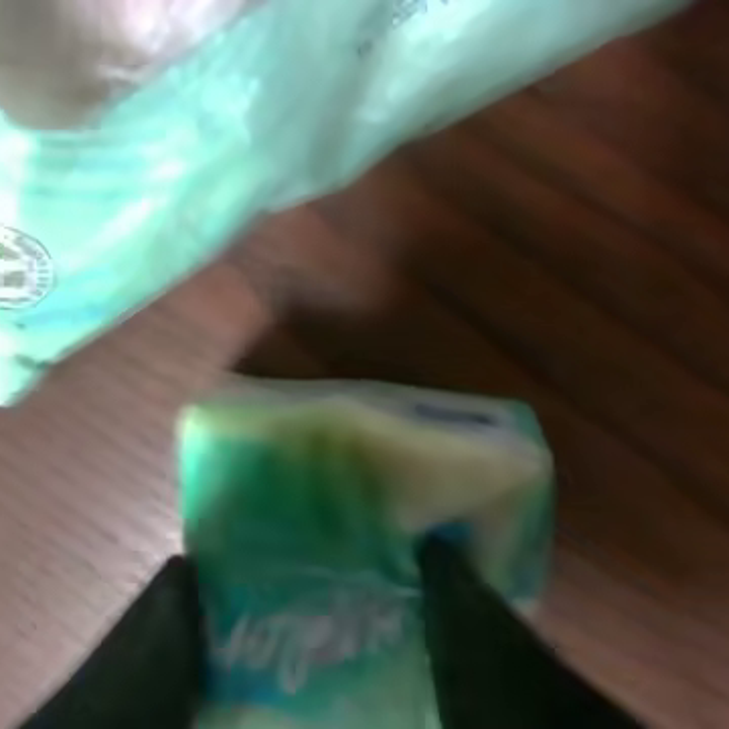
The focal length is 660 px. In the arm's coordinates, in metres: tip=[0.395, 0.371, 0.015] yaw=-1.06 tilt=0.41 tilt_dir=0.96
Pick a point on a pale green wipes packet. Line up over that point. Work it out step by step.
Pale green wipes packet: pixel (27, 229)
Spot straight below the gripper: (288, 602)
Offset right in the picture ≈ -0.032 m
Offset up in the picture ≈ 0.052 m
Picture right, in the arm's axes = (cos(yaw), sin(yaw)) = (cos(-1.06), sin(-1.06)) = (0.489, -0.872)
Picture up, in the arm's axes = (-sin(yaw), cos(yaw)) = (0.872, 0.489)
Move = offset right * picture right + offset up * picture up = -0.032 * (0.489, -0.872) + 0.052 * (0.872, 0.489) = (0.030, 0.053) m
Goal = tip + move = (0.395, 0.371) + (0.030, 0.053) = (0.425, 0.424) m
Distance to move = sqrt(0.030^2 + 0.053^2) = 0.061 m
Lined up before the move (within 0.02 m)? 0.061 >= 0.02, so no
